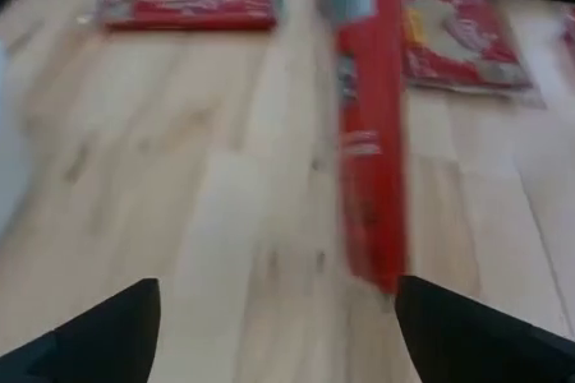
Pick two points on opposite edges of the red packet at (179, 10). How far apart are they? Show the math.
Physical size ≈ 16.7 cm
Opposite edges: (97, 10), (275, 10)
Size in the image = 275 - 97 = 178 px
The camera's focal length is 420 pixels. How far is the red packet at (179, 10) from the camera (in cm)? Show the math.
Depth = focal length * physical size / size in the image = 420 * 16.7 / 178 = 39.4 cm
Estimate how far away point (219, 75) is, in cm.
34.7
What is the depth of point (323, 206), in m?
0.27
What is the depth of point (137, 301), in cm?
8.9
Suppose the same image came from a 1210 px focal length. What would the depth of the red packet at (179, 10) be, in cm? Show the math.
Depth = focal length * physical size / size in the image = 1210 * 16.7 / 178 = 113.5 cm
